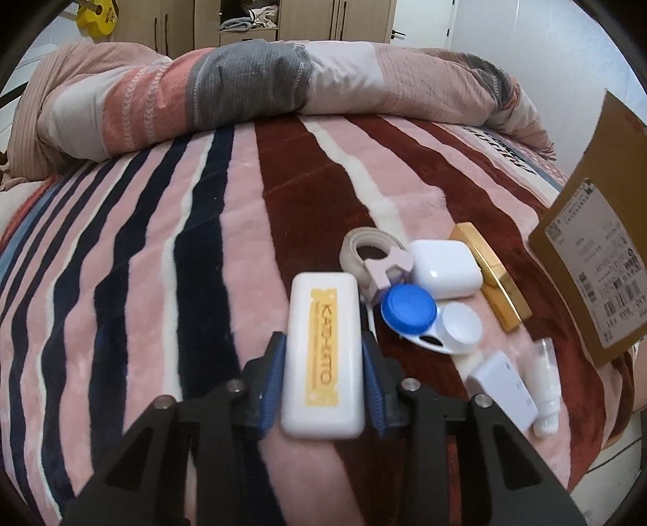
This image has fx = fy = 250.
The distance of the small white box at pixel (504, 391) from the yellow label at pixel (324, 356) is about 0.098 m.
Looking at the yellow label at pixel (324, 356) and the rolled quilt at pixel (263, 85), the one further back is the rolled quilt.
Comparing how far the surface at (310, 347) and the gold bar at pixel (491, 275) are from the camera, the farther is the gold bar at pixel (491, 275).
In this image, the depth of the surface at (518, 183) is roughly 0.277 m.
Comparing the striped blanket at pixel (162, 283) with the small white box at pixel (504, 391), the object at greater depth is the striped blanket.
